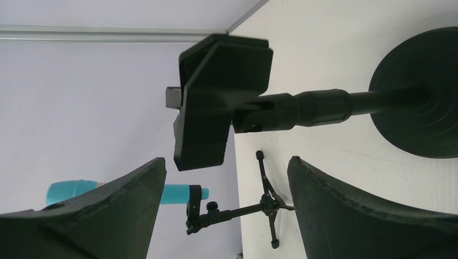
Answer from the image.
From the wrist camera view, how far is the tripod stand at (271,204) from the fingertips? (in centimeters)
Around 32.6 centimetres to the tripod stand at (271,204).

The turquoise microphone: how far in front of the fingers, along the direction the hand points? (in centimeters)
It's 6.4 centimetres.

which way to nudge the arm for the turquoise microphone, left or right
Confirmed: left.

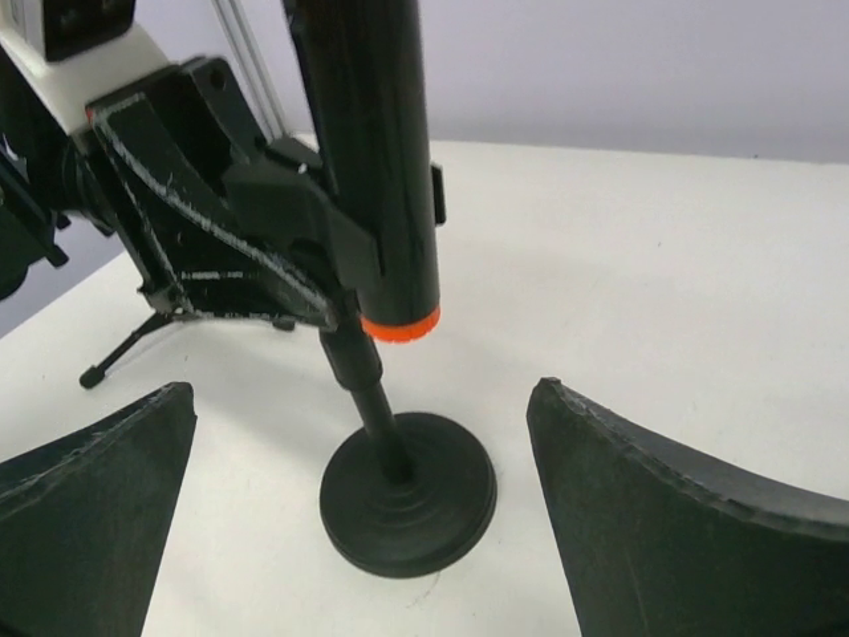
From the wrist camera view, how far is the round-based stand at (402,527) from the fingertips? (in centimeters)
Around 20.6 centimetres to the round-based stand at (402,527).

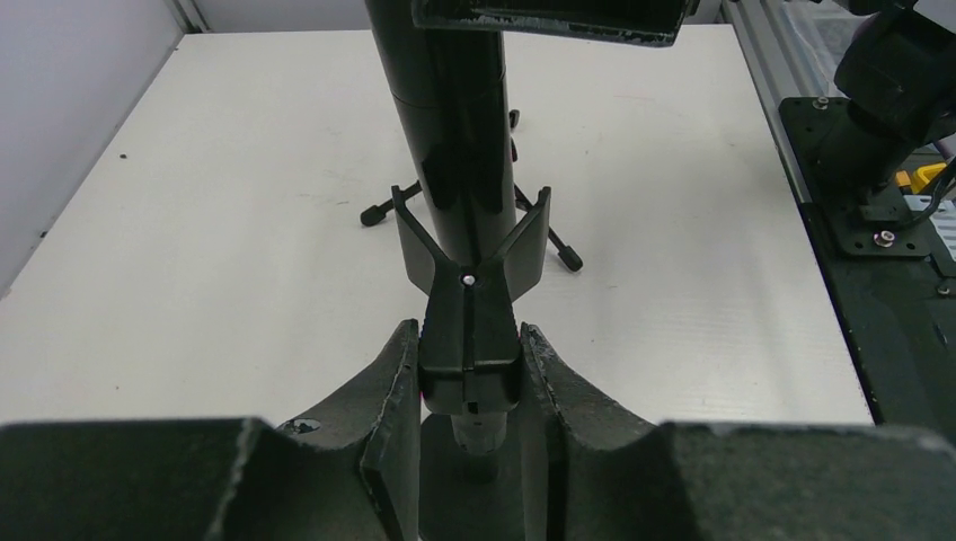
From the wrist camera view, how far is the round-based stand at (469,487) from the fingertips? (in centimeters)
Around 19.9 centimetres to the round-based stand.

